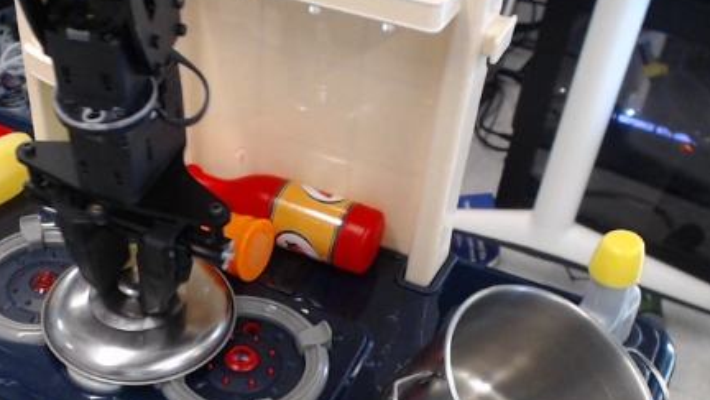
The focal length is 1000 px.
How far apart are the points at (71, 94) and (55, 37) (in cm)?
2.5
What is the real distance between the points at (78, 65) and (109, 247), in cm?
11.5
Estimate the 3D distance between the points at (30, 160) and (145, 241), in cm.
6.2
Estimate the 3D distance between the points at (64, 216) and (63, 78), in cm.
7.6
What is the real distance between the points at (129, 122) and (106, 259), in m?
0.10
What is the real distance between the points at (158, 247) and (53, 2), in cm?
10.4
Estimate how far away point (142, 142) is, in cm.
39.1
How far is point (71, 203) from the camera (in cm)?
42.9
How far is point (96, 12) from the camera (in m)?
0.35
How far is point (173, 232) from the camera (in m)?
0.41
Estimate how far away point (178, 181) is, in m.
0.41
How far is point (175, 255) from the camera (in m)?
0.42
